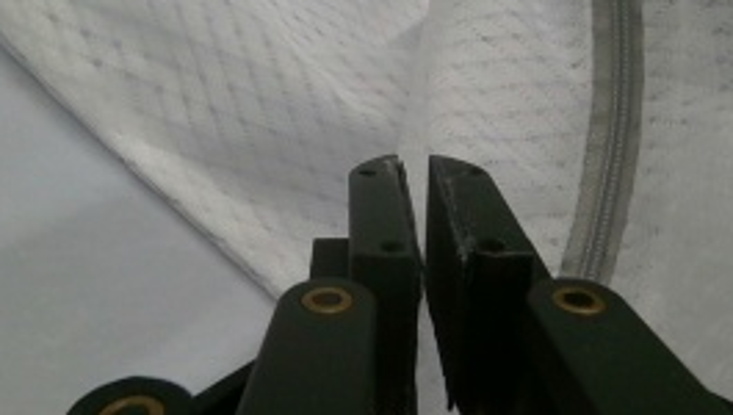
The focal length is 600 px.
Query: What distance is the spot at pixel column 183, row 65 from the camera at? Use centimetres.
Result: 14.7 centimeters from the camera.
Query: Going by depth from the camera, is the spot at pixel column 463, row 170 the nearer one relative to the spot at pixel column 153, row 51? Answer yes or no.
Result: yes
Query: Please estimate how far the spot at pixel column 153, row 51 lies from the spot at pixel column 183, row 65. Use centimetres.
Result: Around 0.8 centimeters, point to point.
